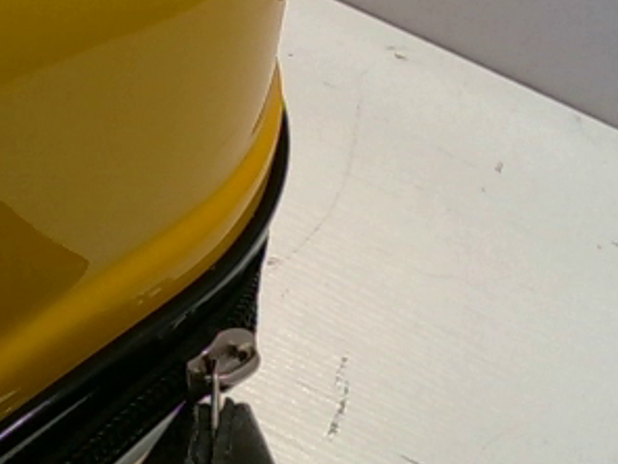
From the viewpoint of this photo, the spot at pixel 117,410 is 12.3cm away.
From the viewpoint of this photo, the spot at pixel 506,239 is 36.0cm away.
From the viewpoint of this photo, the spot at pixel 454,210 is 36.4cm away.
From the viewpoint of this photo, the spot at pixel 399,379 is 30.0cm away.
